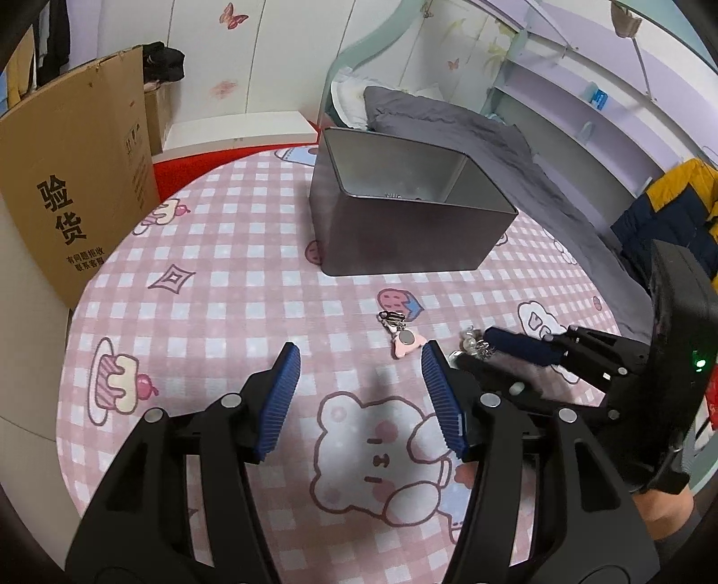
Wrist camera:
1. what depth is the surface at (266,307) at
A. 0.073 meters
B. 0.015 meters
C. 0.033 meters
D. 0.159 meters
D
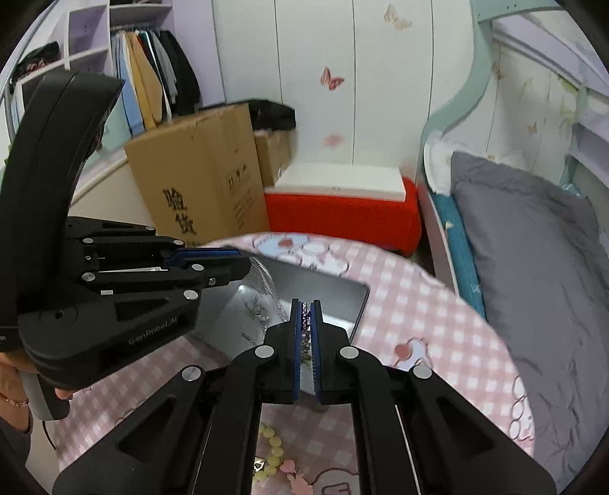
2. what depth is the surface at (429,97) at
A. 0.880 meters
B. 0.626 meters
A
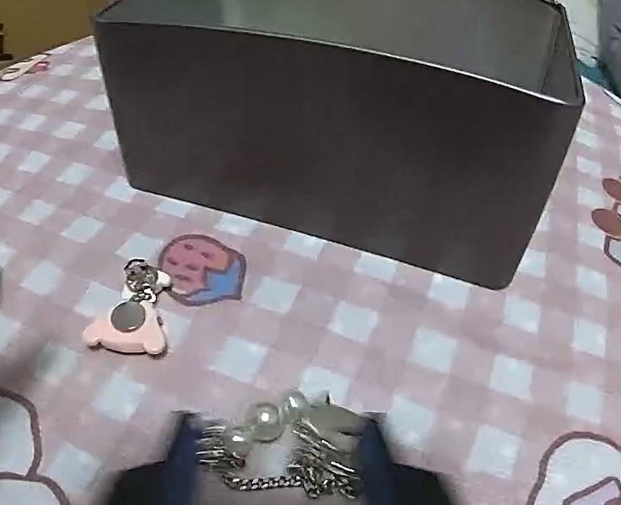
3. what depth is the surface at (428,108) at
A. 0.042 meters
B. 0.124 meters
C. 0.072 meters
B
